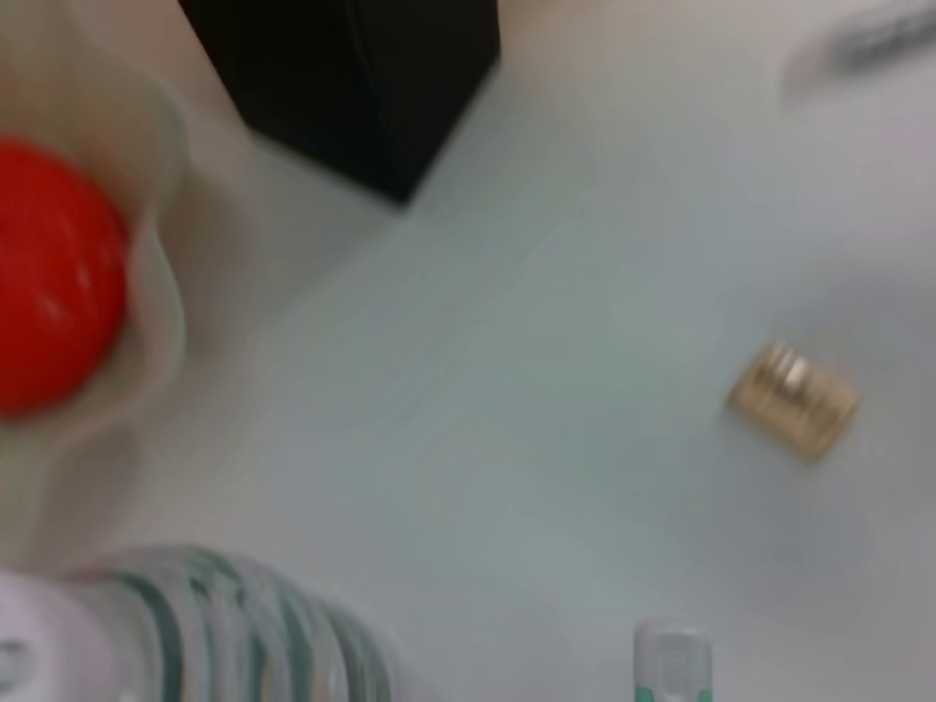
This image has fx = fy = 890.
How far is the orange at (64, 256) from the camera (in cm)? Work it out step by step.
Actual size: about 7.5 cm
Endpoints: (64, 164), (64, 399)
Size in pixels = 399 - 164 = 235 px
Depth = focal length * actual size / size in pixels = 890 * 7.5 / 235 = 28.4 cm
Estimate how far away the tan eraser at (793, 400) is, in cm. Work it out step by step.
Actual size: about 2.4 cm
Endpoints: (771, 435), (817, 365)
Size in pixels = sqrt((817 - 771)^2 + (435 - 365)^2) = 84 px
Depth = focal length * actual size / size in pixels = 890 * 2.4 / 84 = 25.4 cm
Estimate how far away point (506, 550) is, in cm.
26.8
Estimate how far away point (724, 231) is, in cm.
28.7
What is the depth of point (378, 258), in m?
0.299
